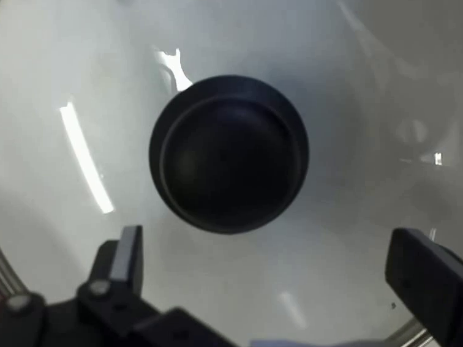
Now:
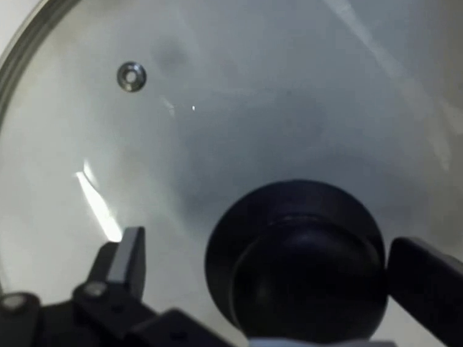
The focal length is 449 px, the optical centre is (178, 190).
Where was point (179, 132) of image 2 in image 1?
[146, 35]
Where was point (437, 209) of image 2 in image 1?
[370, 146]
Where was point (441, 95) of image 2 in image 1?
[385, 36]
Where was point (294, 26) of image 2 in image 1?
out of view
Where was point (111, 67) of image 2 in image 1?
out of view
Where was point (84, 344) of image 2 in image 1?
on the gripper
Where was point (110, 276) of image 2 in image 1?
on the gripper
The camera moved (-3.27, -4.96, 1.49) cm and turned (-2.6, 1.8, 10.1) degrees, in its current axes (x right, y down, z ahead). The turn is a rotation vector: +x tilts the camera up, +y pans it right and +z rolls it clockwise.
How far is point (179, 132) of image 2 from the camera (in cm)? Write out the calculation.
Match in image 1: (146, 35)
Lens distortion: small
With the camera's turn undone = (146, 35) rotated by (2.6, -1.8, -10.1) degrees = (102, 21)
Parallax in y = 21 - 132 = -111 px
Pixels from centre = 21 - 190 = -169 px
Depth = (focal length * move down - pixels from centre * move ahead) / parallax = (449 * (-4.96) - (-169) * 1.49) / (-111) = (-2227.04 - (-251.81)) / (-111) = -1975.23 / (-111) = 17.8 cm
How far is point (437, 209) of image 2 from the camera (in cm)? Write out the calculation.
Match in image 1: (370, 146)
Lens distortion: small
With the camera's turn undone = (370, 146) rotated by (2.6, -1.8, -10.1) degrees = (343, 94)
Parallax in y = 94 - 209 = -115 px
Pixels from centre = 94 - 190 = -96 px
Depth = (focal length * move down - pixels from centre * move ahead) / parallax = (449 * (-4.96) - (-96) * 1.49) / (-115) = (-2227.04 - (-143.04)) / (-115) = -2084 / (-115) = 18.1 cm
